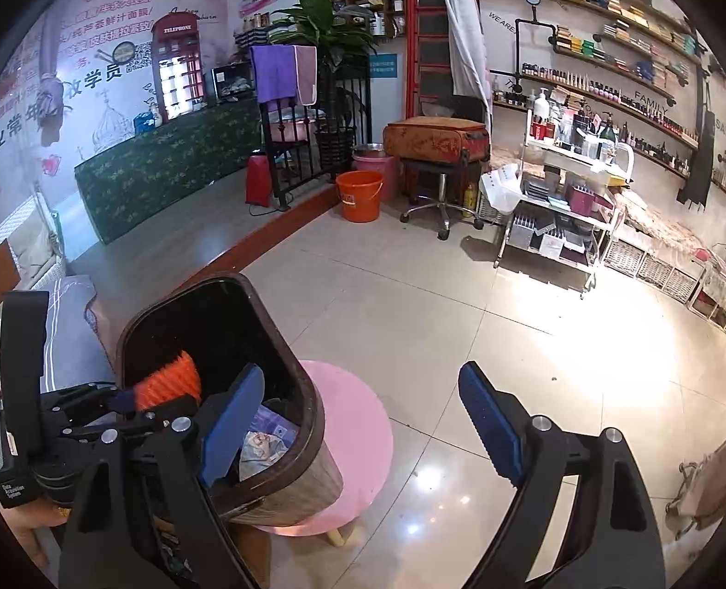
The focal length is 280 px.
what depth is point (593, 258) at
1.02 m
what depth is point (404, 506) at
0.57 m
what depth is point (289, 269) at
1.35 m
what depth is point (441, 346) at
0.96 m
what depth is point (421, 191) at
1.86 m
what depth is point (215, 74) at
1.80 m
